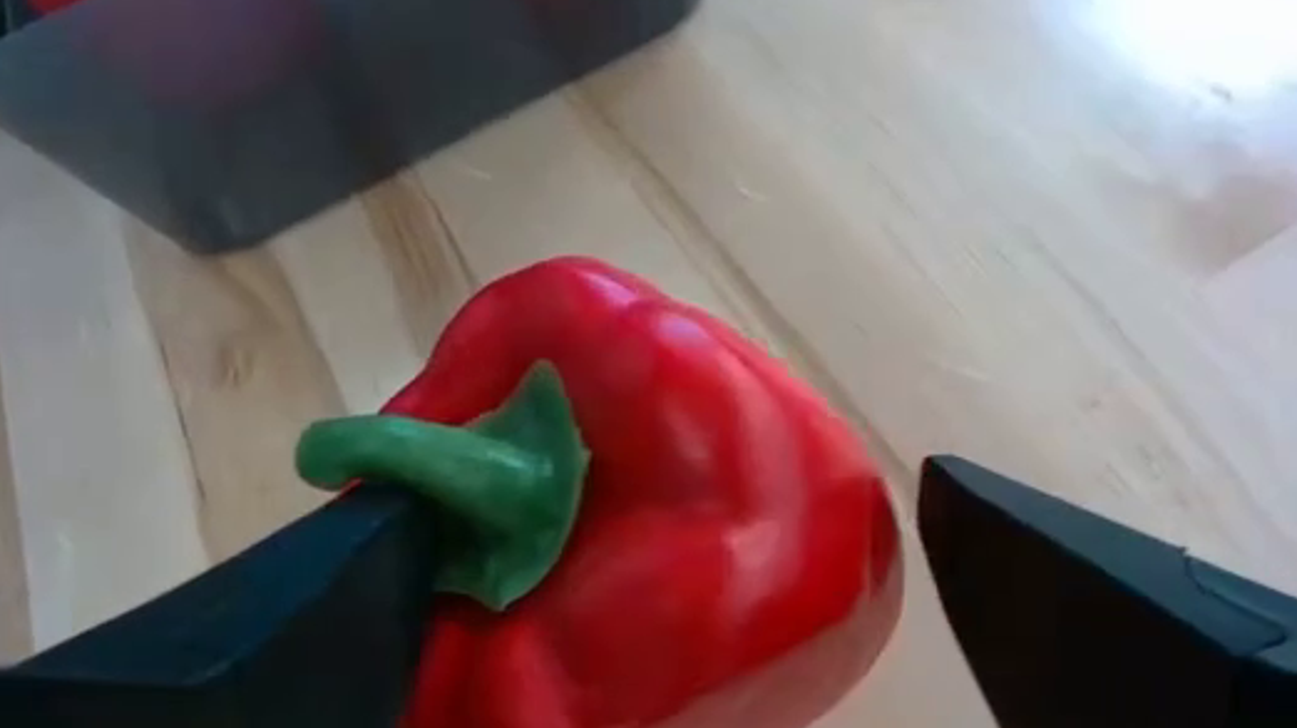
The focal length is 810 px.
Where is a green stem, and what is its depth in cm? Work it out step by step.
Location: (433, 480)
Endpoints: (433, 424), (480, 602)
Size in the image = sqrt((480 - 433)**2 + (602 - 424)**2) = 184 px
Actual size ~ 2.1 cm
Distance = focal length * actual size / size in the image = 810 * 2.1 / 184 = 9.2 cm
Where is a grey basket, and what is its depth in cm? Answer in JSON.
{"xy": [309, 70], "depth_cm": 18.7}
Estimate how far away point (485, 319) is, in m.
0.11
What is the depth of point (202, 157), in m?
0.19
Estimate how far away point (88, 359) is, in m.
0.21
